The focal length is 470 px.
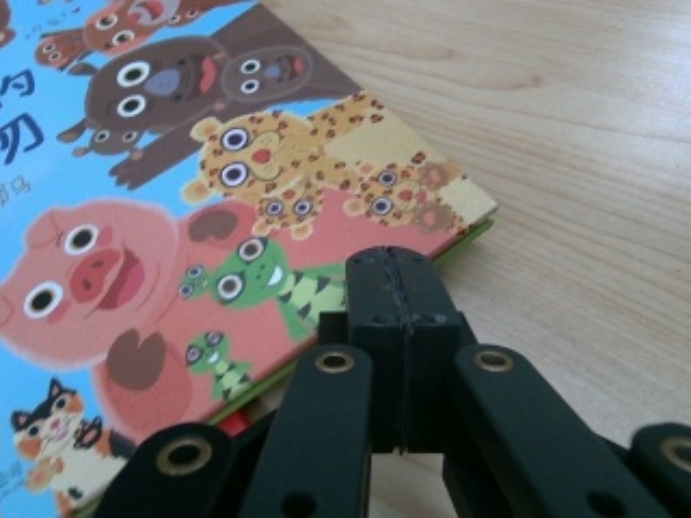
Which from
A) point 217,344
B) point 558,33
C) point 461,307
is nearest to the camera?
point 217,344

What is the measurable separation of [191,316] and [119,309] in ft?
0.062

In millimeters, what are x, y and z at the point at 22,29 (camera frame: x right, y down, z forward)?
(-125, -89, 181)

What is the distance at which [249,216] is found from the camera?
12.3 centimetres

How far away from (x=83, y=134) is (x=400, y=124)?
0.099 metres

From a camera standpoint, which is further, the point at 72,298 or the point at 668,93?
the point at 668,93

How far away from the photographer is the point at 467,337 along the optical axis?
0.079 metres

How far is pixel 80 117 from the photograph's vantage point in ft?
0.496

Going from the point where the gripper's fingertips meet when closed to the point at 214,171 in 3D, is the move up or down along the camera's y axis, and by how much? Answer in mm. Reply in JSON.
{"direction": "up", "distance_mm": 31}

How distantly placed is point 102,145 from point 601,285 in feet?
0.492

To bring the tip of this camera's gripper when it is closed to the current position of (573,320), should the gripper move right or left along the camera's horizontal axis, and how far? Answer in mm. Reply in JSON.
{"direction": "right", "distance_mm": 50}

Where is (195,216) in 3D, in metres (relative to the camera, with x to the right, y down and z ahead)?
(-0.040, -0.011, 0.125)

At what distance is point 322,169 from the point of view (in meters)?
0.128

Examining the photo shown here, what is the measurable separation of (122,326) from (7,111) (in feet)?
0.331

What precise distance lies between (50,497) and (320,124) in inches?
4.33

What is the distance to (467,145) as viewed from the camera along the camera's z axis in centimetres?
15.3

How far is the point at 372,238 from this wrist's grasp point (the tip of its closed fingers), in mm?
12

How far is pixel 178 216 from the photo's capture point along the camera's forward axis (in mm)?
126

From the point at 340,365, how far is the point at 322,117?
8.8 cm

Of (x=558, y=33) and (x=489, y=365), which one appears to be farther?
(x=558, y=33)

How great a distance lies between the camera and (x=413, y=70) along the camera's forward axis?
17.5 cm

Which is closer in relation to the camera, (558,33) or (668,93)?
(668,93)

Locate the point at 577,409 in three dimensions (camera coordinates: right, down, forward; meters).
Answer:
(0.055, 0.036, 0.110)

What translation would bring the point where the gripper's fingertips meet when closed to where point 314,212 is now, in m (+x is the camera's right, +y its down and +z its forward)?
(-0.017, -0.018, 0.009)

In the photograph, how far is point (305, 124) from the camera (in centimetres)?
13.7

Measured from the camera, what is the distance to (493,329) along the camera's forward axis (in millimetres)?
122

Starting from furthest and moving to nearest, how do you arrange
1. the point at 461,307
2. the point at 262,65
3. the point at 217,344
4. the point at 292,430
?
the point at 262,65 > the point at 461,307 > the point at 217,344 > the point at 292,430
